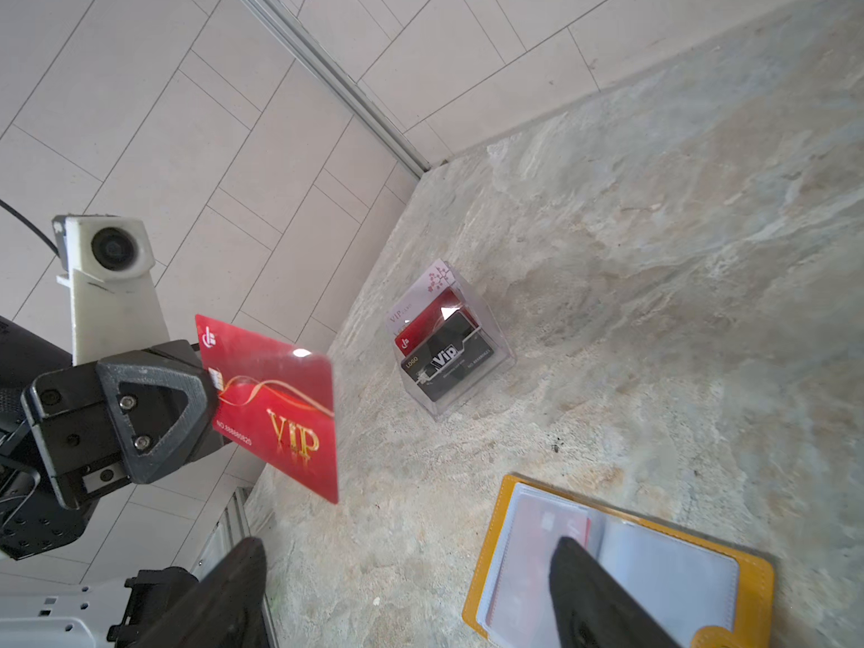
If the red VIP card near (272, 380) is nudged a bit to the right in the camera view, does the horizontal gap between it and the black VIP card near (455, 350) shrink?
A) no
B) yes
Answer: B) yes
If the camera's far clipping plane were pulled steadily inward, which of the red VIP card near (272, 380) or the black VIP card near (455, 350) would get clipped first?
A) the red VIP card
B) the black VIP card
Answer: B) the black VIP card
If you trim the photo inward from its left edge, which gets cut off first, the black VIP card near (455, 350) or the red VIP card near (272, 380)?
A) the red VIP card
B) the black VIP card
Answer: A) the red VIP card
